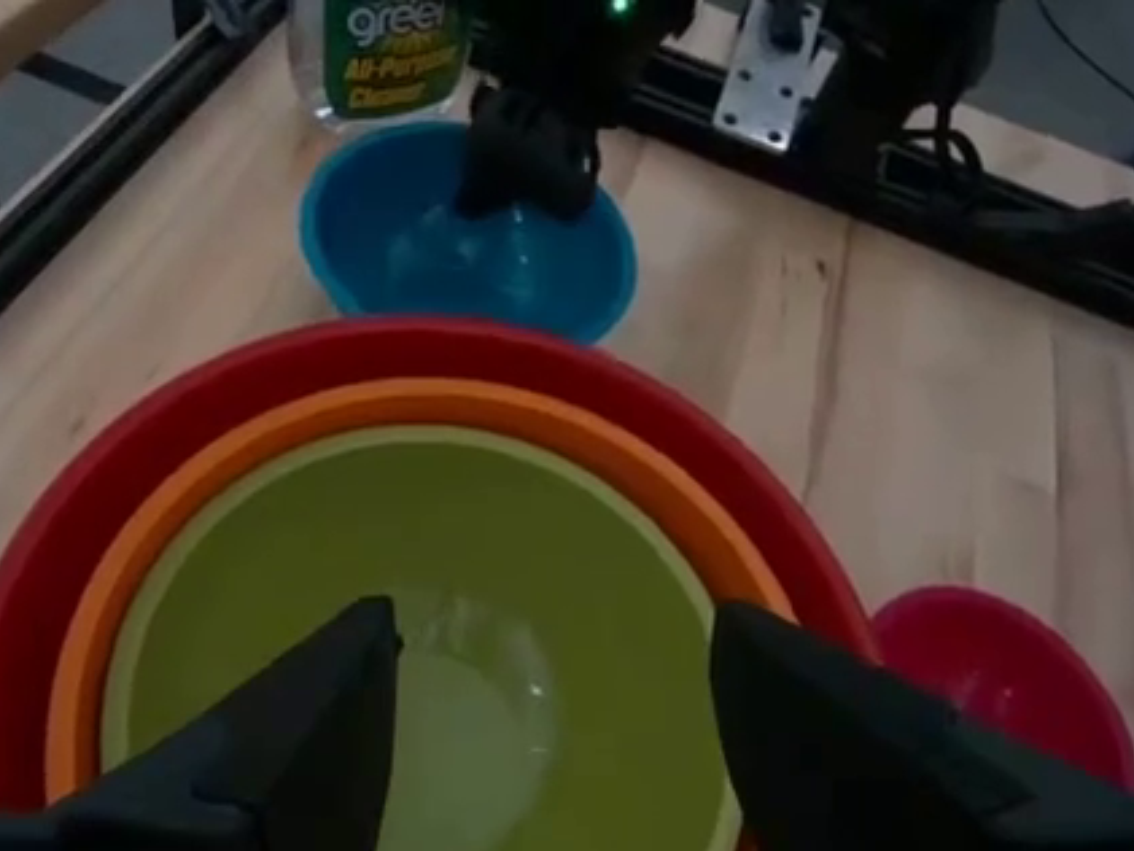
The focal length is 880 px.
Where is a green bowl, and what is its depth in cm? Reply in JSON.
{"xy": [561, 811], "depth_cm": 28.3}
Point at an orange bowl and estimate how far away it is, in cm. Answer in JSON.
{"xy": [478, 405], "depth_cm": 30.6}
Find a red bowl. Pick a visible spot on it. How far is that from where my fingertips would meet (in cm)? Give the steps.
Where the fingertips would meet: at (574, 646), depth ≈ 11.0 cm
Red bowl: at (968, 647), depth ≈ 35.8 cm
Forward = object depth - fingertip depth = 35.8 - 11.0 = 24.8 cm
Right of the fingertips ≈ 18.6 cm
Down from the fingertips ≈ 4.5 cm
Total distance = √(forward² + right² + down²) = √(24.8² + 18.6² + 4.5²) = 31.3 cm
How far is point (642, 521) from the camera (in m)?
0.301
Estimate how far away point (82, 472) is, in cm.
24.9
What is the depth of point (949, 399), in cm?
48.5
